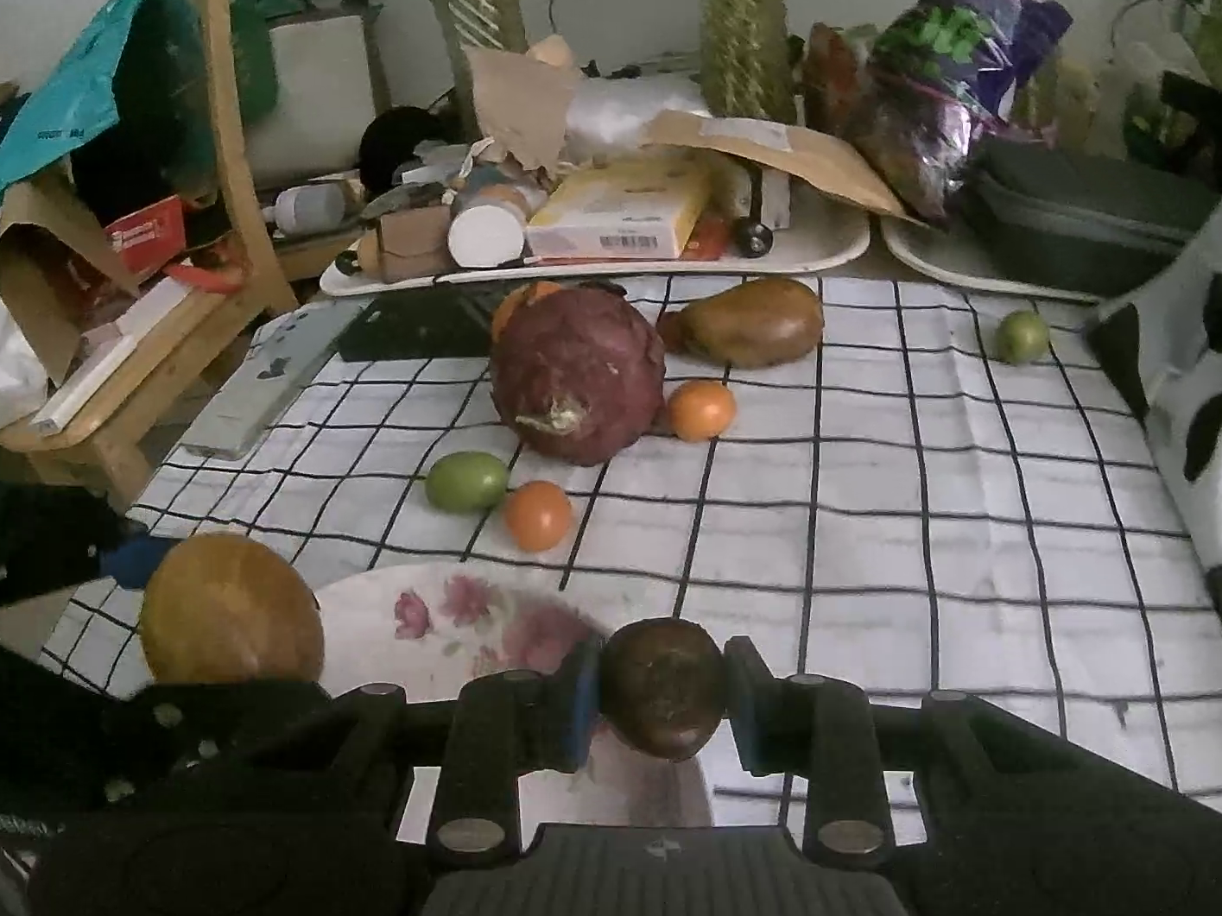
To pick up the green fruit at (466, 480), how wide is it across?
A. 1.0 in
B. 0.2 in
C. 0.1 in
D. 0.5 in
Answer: A
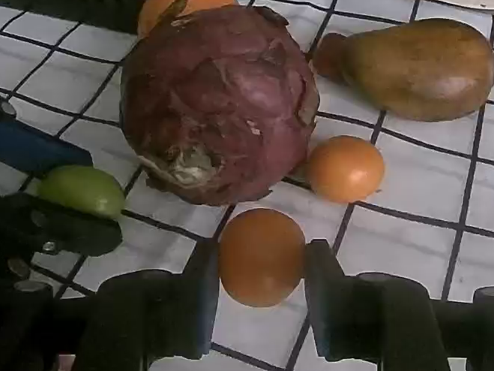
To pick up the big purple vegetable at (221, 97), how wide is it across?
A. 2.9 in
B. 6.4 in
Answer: A
